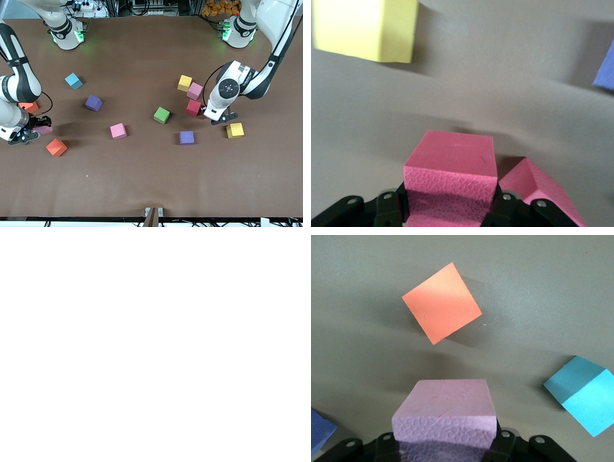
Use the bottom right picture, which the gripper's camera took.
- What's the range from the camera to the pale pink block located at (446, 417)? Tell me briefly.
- Close to 109 mm.
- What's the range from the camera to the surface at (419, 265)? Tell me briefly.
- Close to 231 mm.
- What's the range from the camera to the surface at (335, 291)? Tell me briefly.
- Close to 243 mm.
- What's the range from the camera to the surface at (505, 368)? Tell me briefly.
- Close to 256 mm.
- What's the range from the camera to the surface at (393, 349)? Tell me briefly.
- Close to 257 mm.
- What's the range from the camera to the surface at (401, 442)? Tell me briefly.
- Close to 111 mm.
